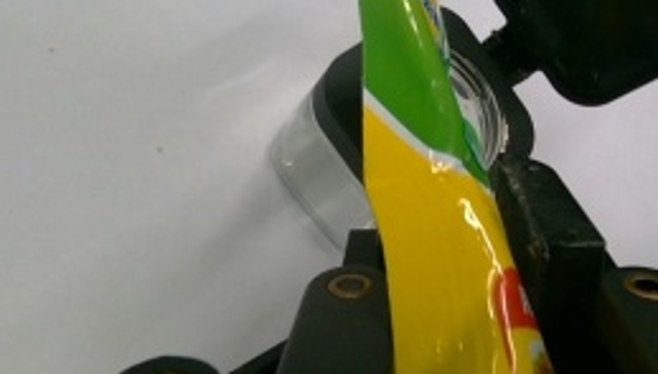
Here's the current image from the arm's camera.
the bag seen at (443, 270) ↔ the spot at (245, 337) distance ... 0.182 meters
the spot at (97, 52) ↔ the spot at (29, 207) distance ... 0.071 meters
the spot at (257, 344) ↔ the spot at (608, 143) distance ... 0.251 meters
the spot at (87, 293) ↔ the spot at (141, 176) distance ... 0.051 meters
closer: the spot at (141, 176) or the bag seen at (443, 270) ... the bag seen at (443, 270)
